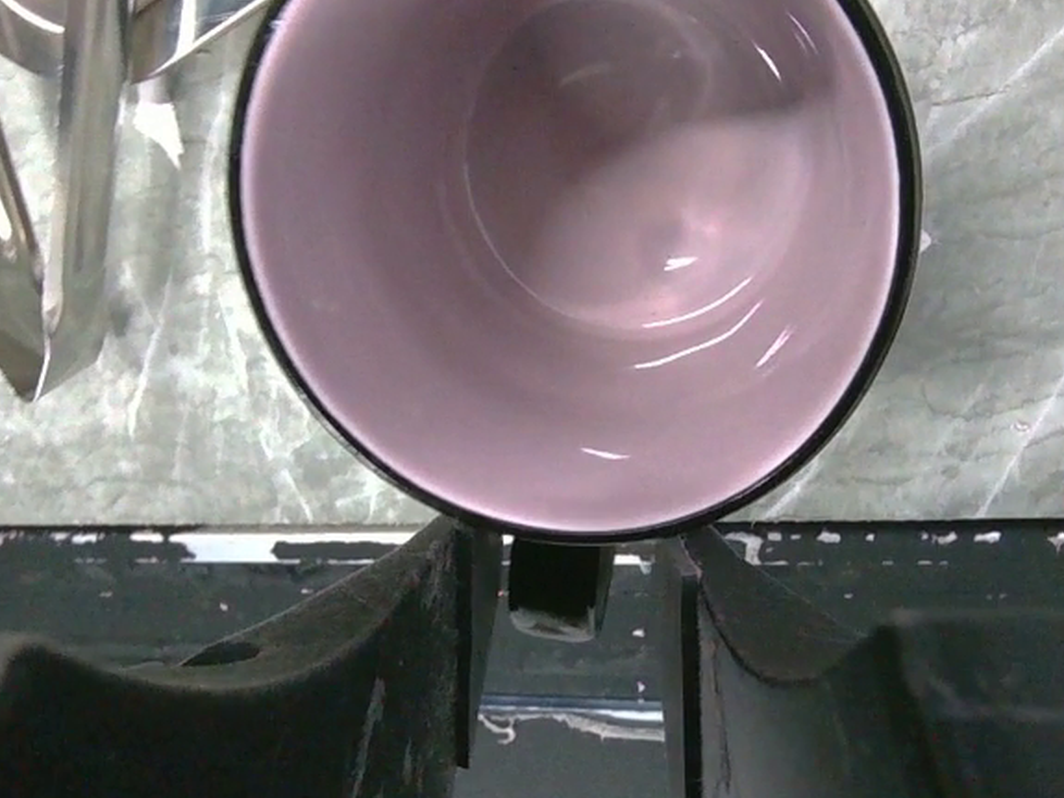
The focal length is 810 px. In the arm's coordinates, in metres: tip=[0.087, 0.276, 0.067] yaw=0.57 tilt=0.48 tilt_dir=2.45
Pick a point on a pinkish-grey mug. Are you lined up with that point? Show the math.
Pinkish-grey mug: pixel (578, 167)
Going straight down, the gripper lands at: (576, 515)
Error right in the image ≈ -0.003 m
Error up in the image ≈ 0.060 m
Image right, in the arm's axes = (cos(yaw), sin(yaw)) = (cos(0.57), sin(0.57)) = (0.842, 0.540)
Image up, in the arm's axes = (-sin(yaw), cos(yaw)) = (-0.540, 0.842)
Move = error right × image right + error up × image up = -0.003 × (0.842, 0.540) + 0.060 × (-0.540, 0.842) = (-0.035, 0.049) m
Target = tip + move = (0.087, 0.276) + (-0.035, 0.049) = (0.052, 0.325) m
Length of the move = √((-0.035)² + 0.049²) = 0.060 m
Lined up (within 0.02 m)? 0.060 ≥ 0.02, so no
